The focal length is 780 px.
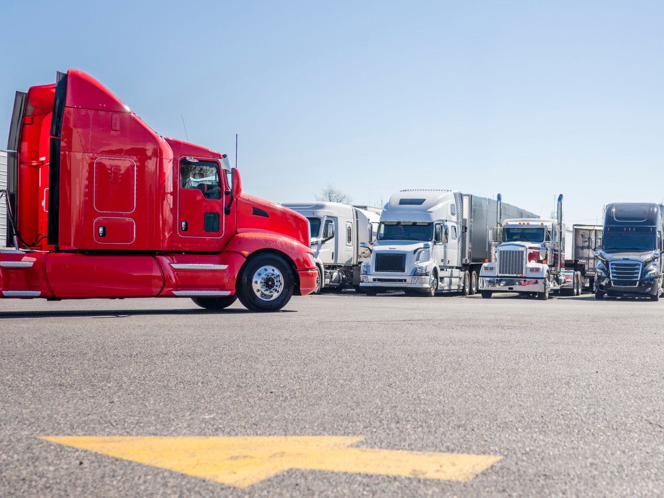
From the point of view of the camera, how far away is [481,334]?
10.0m

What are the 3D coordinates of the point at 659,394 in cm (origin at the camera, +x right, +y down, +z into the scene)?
(245, 108, 583)

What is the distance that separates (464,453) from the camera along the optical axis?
3998 millimetres

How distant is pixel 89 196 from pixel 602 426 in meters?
10.2

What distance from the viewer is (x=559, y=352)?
27.4ft

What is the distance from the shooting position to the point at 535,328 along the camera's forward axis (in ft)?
36.9

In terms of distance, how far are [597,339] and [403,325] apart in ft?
9.01

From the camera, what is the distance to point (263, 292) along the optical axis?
556 inches

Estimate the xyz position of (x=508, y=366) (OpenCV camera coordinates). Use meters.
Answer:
(1.61, 1.07, 7.14)

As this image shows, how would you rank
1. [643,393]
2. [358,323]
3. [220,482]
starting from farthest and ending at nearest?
[358,323] → [643,393] → [220,482]

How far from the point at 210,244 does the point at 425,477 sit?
10.7 meters

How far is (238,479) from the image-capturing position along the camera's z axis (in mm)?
3508

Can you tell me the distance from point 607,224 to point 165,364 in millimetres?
23606

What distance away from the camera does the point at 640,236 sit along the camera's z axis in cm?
2733

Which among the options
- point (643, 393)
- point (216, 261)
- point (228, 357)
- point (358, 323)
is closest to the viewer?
point (643, 393)

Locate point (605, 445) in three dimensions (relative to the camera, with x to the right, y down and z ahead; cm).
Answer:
(147, 106, 421)

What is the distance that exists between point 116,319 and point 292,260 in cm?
357

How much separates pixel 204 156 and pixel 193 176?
1.40ft

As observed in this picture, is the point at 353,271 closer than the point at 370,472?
No

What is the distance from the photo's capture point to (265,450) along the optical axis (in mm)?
4017

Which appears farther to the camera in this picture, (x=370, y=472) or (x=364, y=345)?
(x=364, y=345)

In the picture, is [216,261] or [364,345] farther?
[216,261]

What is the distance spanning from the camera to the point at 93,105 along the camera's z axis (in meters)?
13.0
